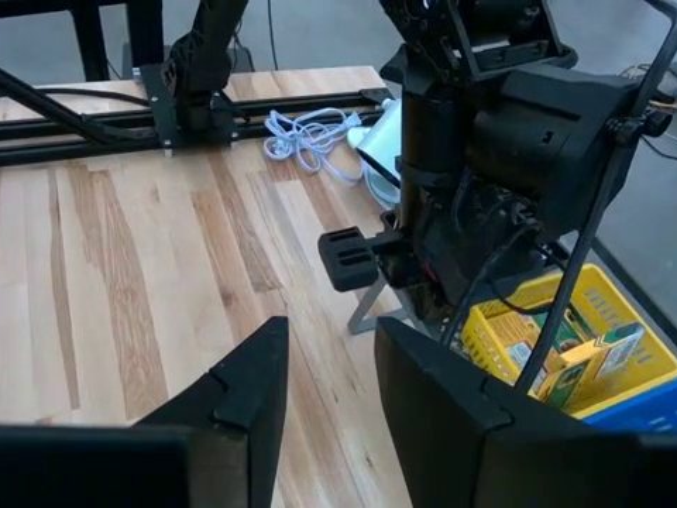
- To look directly at the blue basket @ (676, 408), should a person facing the camera head-on turn left or right?
- Left
- If someone blew on the blue basket @ (676, 408) from the side facing the middle of the photo, which way would it drift in the image, left or right?
- Right
